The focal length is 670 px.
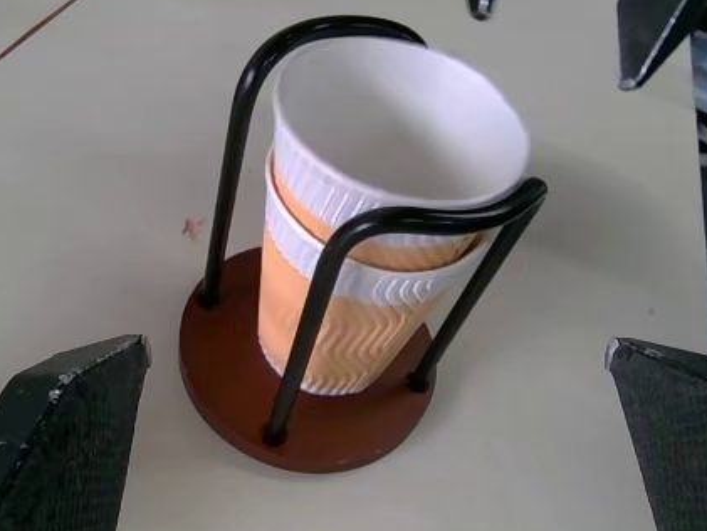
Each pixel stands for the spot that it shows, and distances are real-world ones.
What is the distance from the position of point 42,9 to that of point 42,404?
14.40 inches

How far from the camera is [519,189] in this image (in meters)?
0.178

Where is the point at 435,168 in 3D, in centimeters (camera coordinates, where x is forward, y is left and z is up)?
(22.7, -2.7, 3.2)

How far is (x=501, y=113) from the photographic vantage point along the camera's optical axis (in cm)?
20.6

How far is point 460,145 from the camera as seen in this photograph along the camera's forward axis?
8.61 inches

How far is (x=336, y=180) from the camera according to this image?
0.556 ft

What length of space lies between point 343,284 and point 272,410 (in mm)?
61

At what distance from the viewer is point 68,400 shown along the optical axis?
71 millimetres

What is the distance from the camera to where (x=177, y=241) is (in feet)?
0.953

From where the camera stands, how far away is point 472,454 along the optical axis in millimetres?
267

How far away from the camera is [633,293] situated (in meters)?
0.352

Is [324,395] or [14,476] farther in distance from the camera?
[324,395]

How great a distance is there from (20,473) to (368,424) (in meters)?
0.200

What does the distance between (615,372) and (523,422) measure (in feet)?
0.610

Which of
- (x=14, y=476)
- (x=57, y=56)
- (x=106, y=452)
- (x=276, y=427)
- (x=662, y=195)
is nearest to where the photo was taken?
(x=14, y=476)

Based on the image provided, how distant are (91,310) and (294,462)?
4.01 inches

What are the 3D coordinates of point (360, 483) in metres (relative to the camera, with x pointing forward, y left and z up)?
(0.246, -0.002, -0.082)

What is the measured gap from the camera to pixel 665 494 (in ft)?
0.292

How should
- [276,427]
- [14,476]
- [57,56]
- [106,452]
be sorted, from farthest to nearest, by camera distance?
[57,56], [276,427], [106,452], [14,476]

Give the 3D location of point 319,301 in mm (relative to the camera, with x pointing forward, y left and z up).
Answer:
(185, 10, -10)

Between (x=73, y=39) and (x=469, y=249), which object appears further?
(x=73, y=39)

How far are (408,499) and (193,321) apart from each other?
4.25 inches

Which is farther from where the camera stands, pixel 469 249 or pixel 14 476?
pixel 469 249
